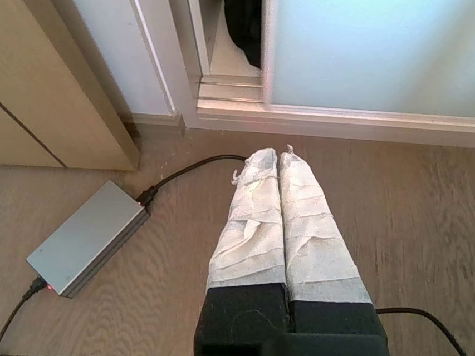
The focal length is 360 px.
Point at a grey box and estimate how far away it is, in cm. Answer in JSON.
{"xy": [76, 251], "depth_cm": 67.9}
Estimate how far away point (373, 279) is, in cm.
69.6
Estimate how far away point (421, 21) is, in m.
0.538
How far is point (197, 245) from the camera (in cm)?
73.4
